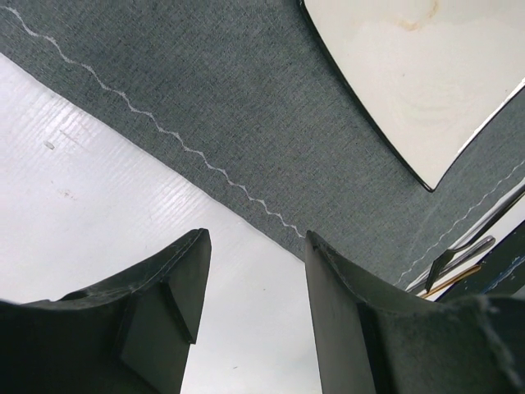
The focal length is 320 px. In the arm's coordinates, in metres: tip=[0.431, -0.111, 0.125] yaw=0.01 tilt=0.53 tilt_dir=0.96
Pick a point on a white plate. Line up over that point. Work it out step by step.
White plate: at (432, 67)
Where the gripper would land: (214, 156)
Gap right in the picture ≈ 0.188 m
Gap up in the picture ≈ 0.060 m
Picture right, in the arm's axes = (cos(yaw), sin(yaw)) = (cos(0.01), sin(0.01)) = (1.000, 0.010)
Picture up, in the arm's axes = (-sin(yaw), cos(yaw)) = (-0.010, 1.000)
Move = gap right × picture right + gap up × picture up = 0.188 × (1.000, 0.010) + 0.060 × (-0.010, 1.000) = (0.187, 0.062) m
Target = tip + move = (0.431, -0.111) + (0.187, 0.062) = (0.618, -0.049) m
Length of the move = √(0.187² + 0.062²) = 0.197 m
Lined up to begin with (within 0.02 m)? 0.197 ≥ 0.02, so no
